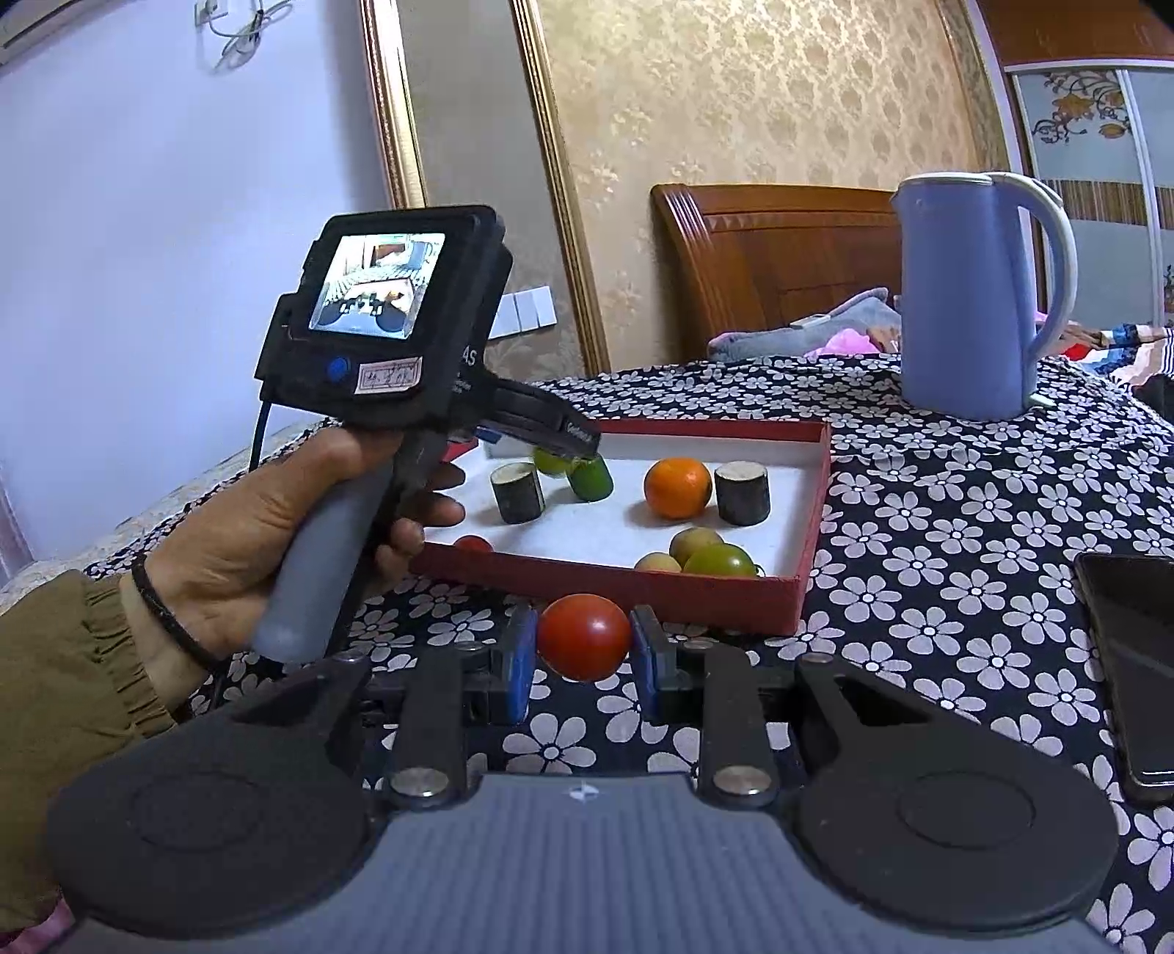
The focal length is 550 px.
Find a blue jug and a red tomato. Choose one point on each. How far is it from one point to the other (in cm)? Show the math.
Blue jug: pixel (972, 343), depth ≈ 39.0 cm
Red tomato: pixel (585, 634), depth ≈ 13.3 cm
Offset in the image plane ≈ 38.9 cm
Depth offset = 39.0 - 13.3 = 25.7 cm
Straight-line distance = sqrt(offset in the image plane^2 + depth offset^2) = sqrt(38.9^2 + 25.7^2) = 46.6 cm
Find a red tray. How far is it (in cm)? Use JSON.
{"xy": [544, 571], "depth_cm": 28.1}
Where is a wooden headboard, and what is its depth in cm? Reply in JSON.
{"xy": [764, 256], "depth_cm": 129.9}
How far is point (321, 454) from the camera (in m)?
0.187
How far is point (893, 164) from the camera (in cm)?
152.5
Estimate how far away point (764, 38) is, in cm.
121.2
